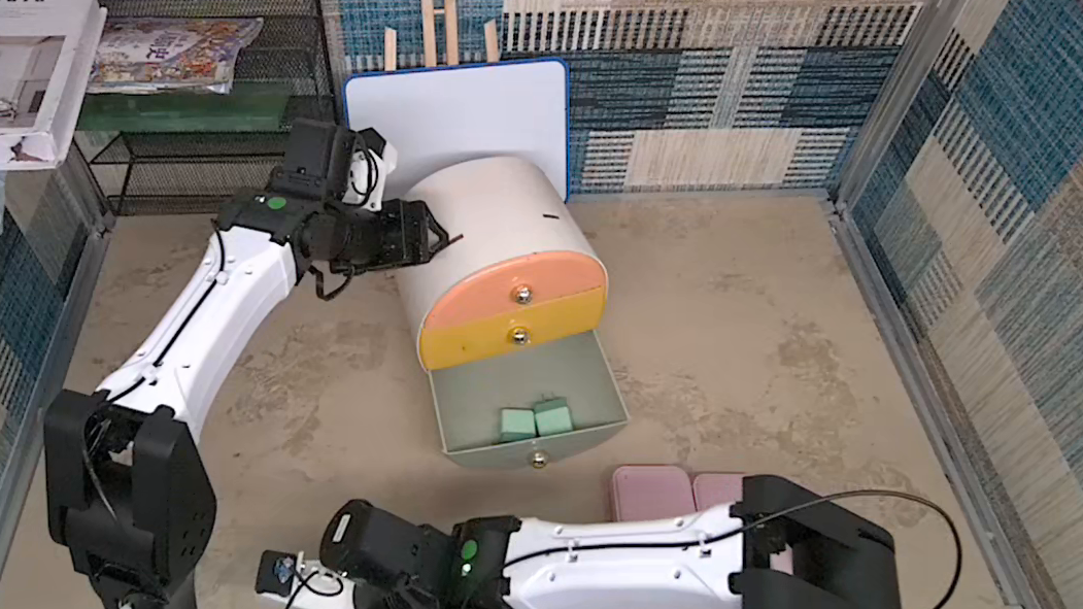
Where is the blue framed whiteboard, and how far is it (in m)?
(518, 110), 1.069 m
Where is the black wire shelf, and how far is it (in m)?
(200, 94), 0.830 m
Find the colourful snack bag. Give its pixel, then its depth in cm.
(180, 54), 85.4 cm
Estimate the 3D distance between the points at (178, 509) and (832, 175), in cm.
113.6
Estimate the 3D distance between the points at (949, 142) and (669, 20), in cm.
39.7
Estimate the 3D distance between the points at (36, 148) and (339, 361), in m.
0.461
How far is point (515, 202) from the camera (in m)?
0.926
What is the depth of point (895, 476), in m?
0.940
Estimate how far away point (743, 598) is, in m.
0.454
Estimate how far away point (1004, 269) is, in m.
0.929
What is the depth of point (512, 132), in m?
1.075
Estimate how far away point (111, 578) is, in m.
0.540
